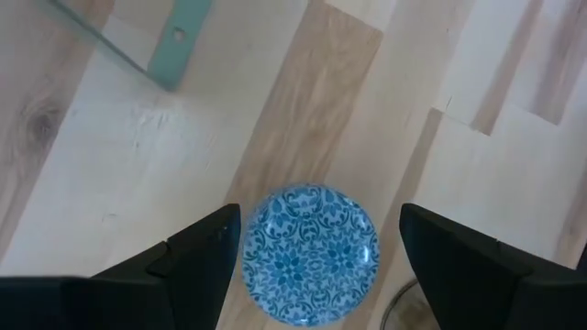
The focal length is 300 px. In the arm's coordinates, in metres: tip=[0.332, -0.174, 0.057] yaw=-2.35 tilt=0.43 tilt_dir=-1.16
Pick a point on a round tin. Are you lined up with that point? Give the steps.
Round tin: pixel (311, 255)
Where the gripper would land: (309, 213)
Gap right in the image ≈ 0.001 m
Gap up in the image ≈ -0.019 m
Image right, in the arm's axes = (cos(yaw), sin(yaw)) = (cos(-2.35), sin(-2.35)) = (-0.703, -0.711)
Image up, in the arm's axes = (-sin(yaw), cos(yaw)) = (0.711, -0.703)
Move = gap right · image right + gap up · image up = 0.001 · (-0.703, -0.711) + (-0.019) · (0.711, -0.703) = (-0.014, 0.013) m
Target = tip + move = (0.332, -0.174) + (-0.014, 0.013) = (0.318, -0.161) m
Distance to move = √((-0.014)² + 0.013²) = 0.019 m
Lined up (within 0.02 m)? 0.019 < 0.02, so yes
